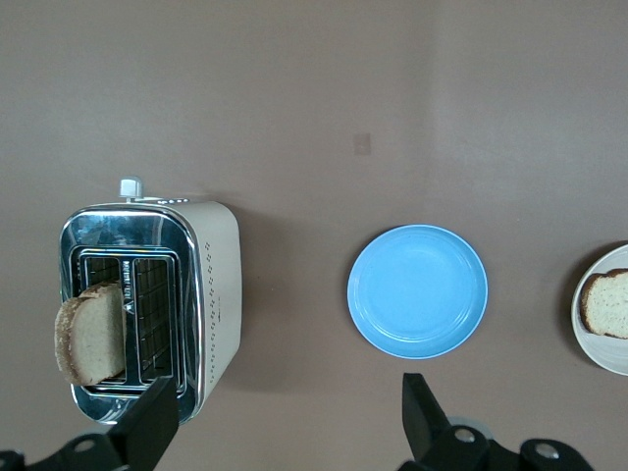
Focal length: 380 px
Seen from the camera, the surface at (x=207, y=110) lies at a depth of 21.5 inches.
Seen from the camera, the surface at (x=532, y=197) lies at a depth of 21.2 inches.
The range from the camera to the surface at (x=113, y=39) is 21.2 inches.
In this image, the depth of the surface at (x=605, y=433) is roughly 22.8 inches.
The depth of the surface at (x=528, y=153) is 20.9 inches.
